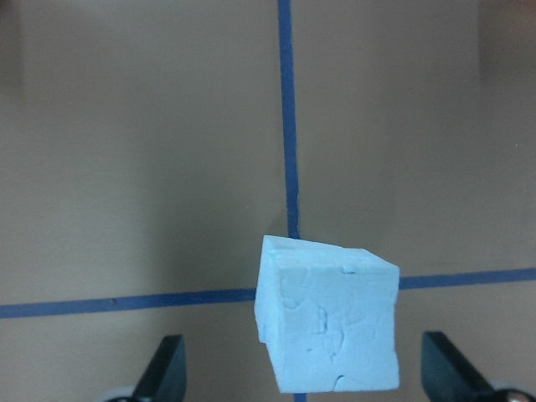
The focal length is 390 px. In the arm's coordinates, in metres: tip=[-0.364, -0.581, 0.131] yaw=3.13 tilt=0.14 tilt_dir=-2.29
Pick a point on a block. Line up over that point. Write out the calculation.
Block: pixel (327, 296)
Spot straight below the gripper: (291, 322)
Error right in the picture ≈ 0.017 m
Error up in the picture ≈ 0.011 m
Picture right, in the arm's axes = (cos(yaw), sin(yaw)) = (cos(3.13), sin(3.13)) = (-1.000, 0.012)
Picture up, in the arm's axes = (-sin(yaw), cos(yaw)) = (-0.012, -1.000)
Move = error right * picture right + error up * picture up = 0.017 * (-1.000, 0.012) + 0.011 * (-0.012, -1.000) = (-0.017, -0.011) m
New position = tip + move = (-0.364, -0.581) + (-0.017, -0.011) = (-0.381, -0.592) m
Length of the move = sqrt((-0.017)^2 + (-0.011)^2) = 0.02025 m
Lined up already (within 0.02 m)? 0.02025 >= 0.02, so no
